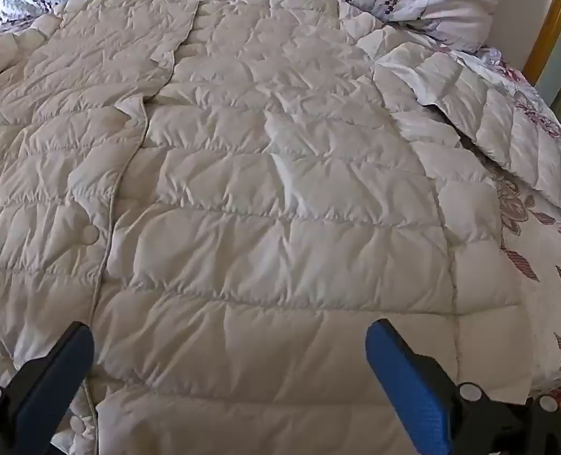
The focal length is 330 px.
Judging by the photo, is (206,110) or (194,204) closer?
(194,204)

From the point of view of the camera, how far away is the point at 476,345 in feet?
0.553

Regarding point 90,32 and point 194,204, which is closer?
point 194,204

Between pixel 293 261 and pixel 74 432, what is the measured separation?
142 millimetres

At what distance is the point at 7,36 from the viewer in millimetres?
280

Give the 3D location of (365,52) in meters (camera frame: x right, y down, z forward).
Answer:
(0.105, -0.201, 0.335)

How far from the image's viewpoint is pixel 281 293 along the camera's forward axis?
0.516 feet

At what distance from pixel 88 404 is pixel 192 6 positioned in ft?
1.416

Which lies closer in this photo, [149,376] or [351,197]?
[149,376]

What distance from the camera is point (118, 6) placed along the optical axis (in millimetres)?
331

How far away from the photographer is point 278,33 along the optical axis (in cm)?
32.3

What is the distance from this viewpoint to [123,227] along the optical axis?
0.514ft

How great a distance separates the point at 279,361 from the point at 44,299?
0.121 metres

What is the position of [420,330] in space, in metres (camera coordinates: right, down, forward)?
(0.079, 0.056, 0.165)

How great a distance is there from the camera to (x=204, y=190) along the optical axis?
0.179m

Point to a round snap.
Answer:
(91, 234)

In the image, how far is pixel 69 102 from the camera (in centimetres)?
20.8

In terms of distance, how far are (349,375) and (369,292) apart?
0.145 feet
